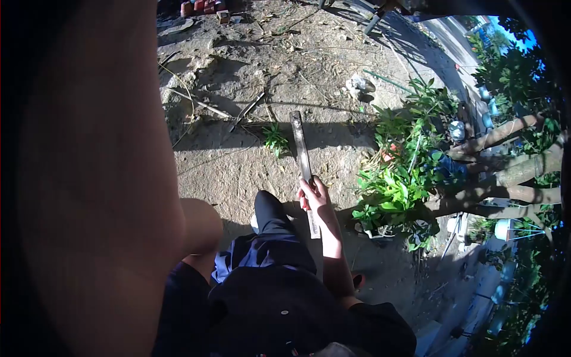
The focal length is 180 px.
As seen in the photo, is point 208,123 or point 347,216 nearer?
point 208,123

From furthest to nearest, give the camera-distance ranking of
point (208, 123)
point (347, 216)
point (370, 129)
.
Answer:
point (370, 129) > point (347, 216) > point (208, 123)

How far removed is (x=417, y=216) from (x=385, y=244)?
0.610m

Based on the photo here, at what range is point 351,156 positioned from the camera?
5.337ft

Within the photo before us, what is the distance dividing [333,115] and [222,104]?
1023 millimetres

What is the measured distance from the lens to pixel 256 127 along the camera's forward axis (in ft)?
4.800

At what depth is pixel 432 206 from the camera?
1.036 metres

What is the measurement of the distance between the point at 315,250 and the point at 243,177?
0.992 meters

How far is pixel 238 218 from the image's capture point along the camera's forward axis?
1.401m

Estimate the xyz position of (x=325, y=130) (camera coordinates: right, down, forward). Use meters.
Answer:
(0.273, -0.476, 1.611)

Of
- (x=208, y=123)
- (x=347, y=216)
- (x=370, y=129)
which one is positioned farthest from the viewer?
(x=370, y=129)

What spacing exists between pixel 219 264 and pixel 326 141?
1.343m

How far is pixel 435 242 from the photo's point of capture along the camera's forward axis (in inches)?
74.34

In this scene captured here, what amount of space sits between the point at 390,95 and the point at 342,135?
2.812 ft

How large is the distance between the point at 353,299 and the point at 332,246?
0.152 meters

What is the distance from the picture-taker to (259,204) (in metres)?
0.833

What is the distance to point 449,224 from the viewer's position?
1943 millimetres

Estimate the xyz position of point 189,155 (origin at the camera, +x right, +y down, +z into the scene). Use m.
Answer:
(-0.868, -0.226, 1.310)

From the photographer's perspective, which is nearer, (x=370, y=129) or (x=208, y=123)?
(x=208, y=123)

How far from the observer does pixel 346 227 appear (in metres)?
1.558

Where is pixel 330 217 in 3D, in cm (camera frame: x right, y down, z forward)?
(8.9, 8.6, 45.1)

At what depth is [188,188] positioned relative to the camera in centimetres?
131.1
